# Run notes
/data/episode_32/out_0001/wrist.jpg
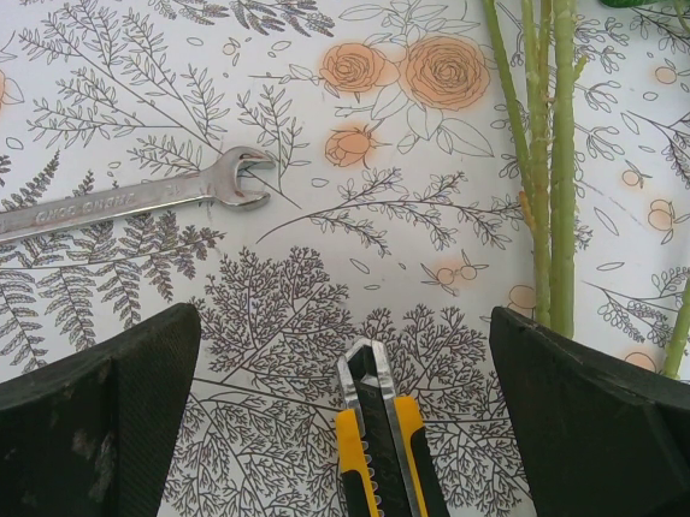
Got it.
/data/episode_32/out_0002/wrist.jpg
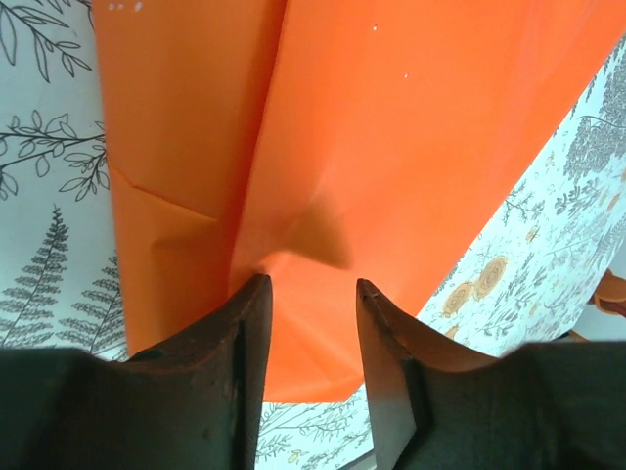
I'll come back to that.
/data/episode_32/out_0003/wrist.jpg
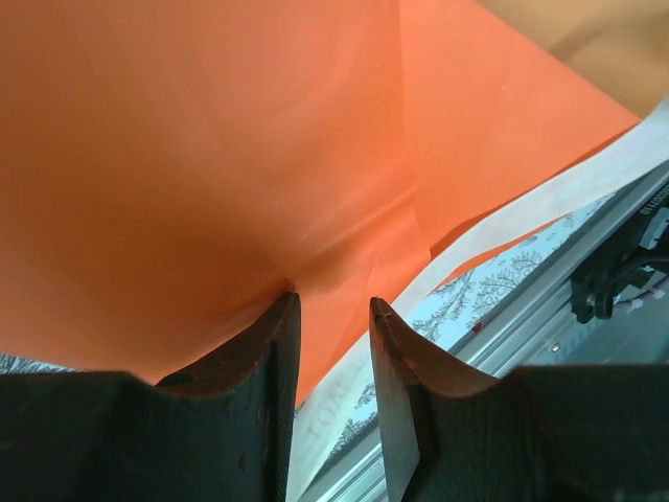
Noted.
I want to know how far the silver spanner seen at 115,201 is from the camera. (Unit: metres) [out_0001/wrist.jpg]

About 0.192m from the camera.

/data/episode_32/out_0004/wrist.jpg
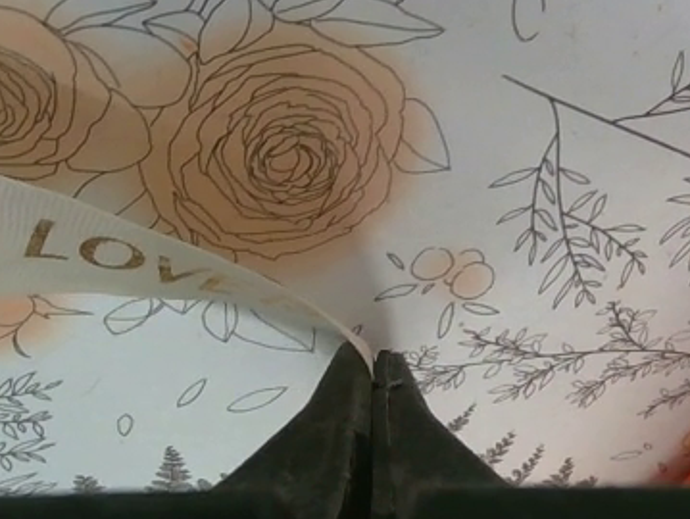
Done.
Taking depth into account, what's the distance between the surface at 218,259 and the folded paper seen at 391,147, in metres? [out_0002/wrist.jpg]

About 0.085m apart.

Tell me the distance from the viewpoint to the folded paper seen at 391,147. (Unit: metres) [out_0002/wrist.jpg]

Depth: 0.160m.

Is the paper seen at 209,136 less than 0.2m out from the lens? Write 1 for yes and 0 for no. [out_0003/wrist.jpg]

1

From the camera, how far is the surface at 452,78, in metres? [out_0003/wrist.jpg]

Approximately 0.151m.

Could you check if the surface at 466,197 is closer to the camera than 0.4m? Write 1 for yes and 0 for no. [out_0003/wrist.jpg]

1

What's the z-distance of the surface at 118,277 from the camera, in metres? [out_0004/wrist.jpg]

Somewhere near 0.125m.

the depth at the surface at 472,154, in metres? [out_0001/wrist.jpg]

Estimated at 0.198m.

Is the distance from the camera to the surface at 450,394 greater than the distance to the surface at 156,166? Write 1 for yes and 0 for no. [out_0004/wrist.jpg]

1

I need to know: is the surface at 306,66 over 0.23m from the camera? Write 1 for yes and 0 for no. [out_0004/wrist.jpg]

0

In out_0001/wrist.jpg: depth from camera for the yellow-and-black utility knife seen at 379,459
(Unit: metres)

Looks like 0.155m.

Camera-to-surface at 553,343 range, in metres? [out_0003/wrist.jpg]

That's 0.353m.

